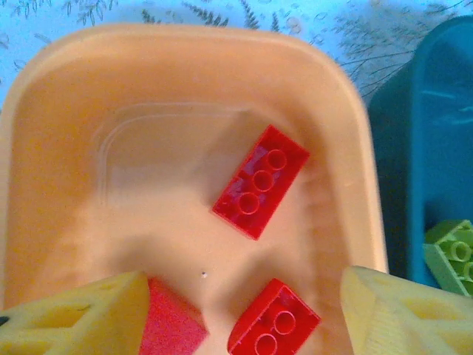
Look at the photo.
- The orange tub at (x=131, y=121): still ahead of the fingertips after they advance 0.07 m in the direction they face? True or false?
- true
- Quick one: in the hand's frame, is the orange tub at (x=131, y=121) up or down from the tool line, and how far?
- The gripper should go 0.025 m up.
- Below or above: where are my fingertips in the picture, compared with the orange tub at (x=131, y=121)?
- The fingertips appear below the orange tub at (x=131, y=121) in the picture.
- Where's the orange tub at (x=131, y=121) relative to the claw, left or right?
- Left, I think.
